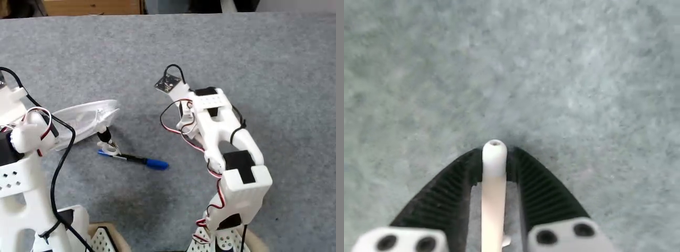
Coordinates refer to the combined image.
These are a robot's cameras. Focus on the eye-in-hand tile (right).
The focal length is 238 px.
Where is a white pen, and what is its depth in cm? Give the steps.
Pixel: (493, 183)
Edge pixels: (481, 195), (505, 195)
Apparent span = 505 − 481 = 24 px
Real span ≈ 1.2 cm
Depth = focal length × real span ÷ apparent span = 238 × 1.2 ÷ 24 = 11.9 cm
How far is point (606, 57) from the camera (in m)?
0.098
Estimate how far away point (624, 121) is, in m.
0.110
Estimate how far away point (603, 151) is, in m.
0.116
